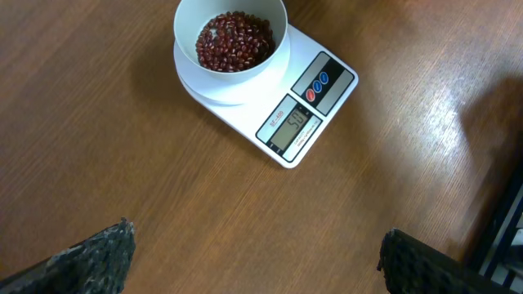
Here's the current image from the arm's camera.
Quick one: depth of the scale located at (279, 107)?
Answer: It's 32.5 cm away.
Distance of the bowl located at (197, 11) from the gripper fingertips?
Answer: Around 29.4 cm to the bowl located at (197, 11).
Where is the scale located at (279, 107) left-right relative to the gripper fingers, and how far?
Answer: 2.1 cm right, more or less.
